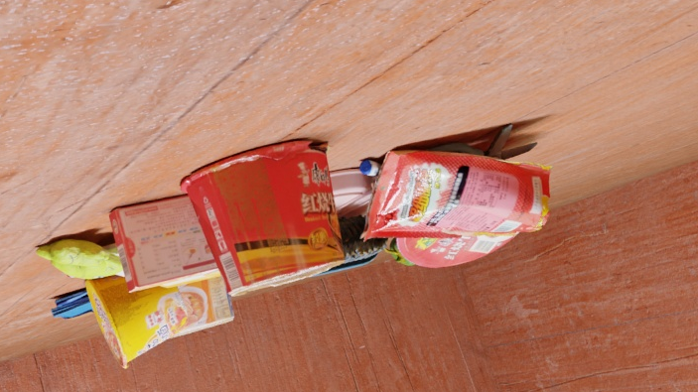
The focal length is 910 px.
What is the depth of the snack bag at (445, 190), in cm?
102.1
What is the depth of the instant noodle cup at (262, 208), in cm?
80.8
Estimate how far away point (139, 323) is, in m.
1.26
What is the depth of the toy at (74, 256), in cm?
94.6
